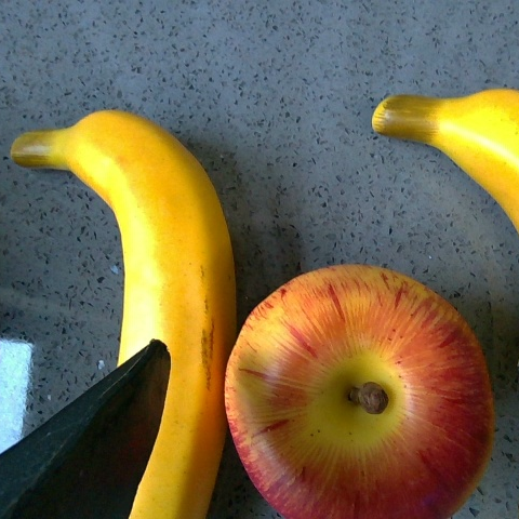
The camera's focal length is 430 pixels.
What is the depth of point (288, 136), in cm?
19.5
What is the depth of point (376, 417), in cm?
10.3
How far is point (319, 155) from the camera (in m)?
0.192
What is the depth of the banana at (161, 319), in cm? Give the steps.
True span ≈ 14.2 cm
Edge pixels: (93, 112), (214, 479)
Span in pixels = √((214 − 93)² + (479 − 112)²) = 386 px
Distance from the camera = focal length × true span / span in pixels = 430 × 14.2 / 386 = 15.8 cm
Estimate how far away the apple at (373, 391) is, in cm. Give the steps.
True span ≈ 6.7 cm
Edge pixels: (225, 391), (491, 391)
Span in pixels = 491 − 225 = 266 px
Distance from the camera = focal length × true span / span in pixels = 430 × 6.7 / 266 = 10.8 cm
